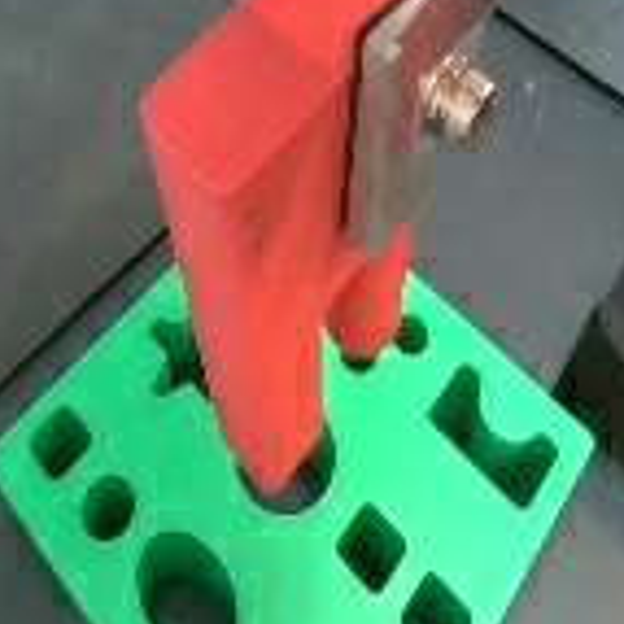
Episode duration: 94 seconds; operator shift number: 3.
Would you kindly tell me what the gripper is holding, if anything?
The red fingers don't appear to be holding anything, though one tip is over or in a round hole in the green board.
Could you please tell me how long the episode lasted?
The episode lasted 94 seconds.
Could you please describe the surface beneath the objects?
It is a plain dark grey surface with thin dark lines running across it.
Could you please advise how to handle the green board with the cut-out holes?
Hold it by its outer edges and keep it flat and steady, so the holes stay clear.
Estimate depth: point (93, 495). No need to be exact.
35 cm.
